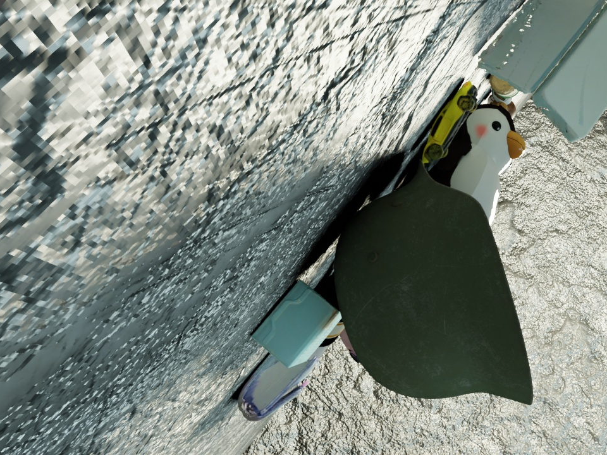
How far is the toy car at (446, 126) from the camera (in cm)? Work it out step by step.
Endpoints: (474, 85), (424, 165)
True size ~ 10.3 cm
Size in pixels = sqrt((474 - 424)**2 + (165 - 85)**2) = 94 px
Focal length ~ 580 px
Depth = focal length * true size / size in pixels = 580 * 10.3 / 94 = 63.6 cm
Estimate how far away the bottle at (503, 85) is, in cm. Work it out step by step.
Endpoints: (488, 79), (517, 93)
True size ~ 4.6 cm
Size in pixels = sqrt((517 - 488)**2 + (93 - 79)**2) = 32 px
Depth = focal length * true size / size in pixels = 580 * 4.6 / 32 = 83.4 cm
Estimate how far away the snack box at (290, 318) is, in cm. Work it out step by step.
Endpoints: (322, 296), (272, 355)
True size ~ 8.5 cm
Size in pixels = sqrt((322 - 272)**2 + (355 - 296)**2) = 77 px
Depth = focal length * true size / size in pixels = 580 * 8.5 / 77 = 64.0 cm
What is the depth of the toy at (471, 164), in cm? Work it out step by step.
Endpoints: (503, 107), (447, 186)
True size ~ 12.8 cm
Size in pixels = sqrt((503 - 447)**2 + (186 - 107)**2) = 97 px
Depth = focal length * true size / size in pixels = 580 * 12.8 / 97 = 76.5 cm
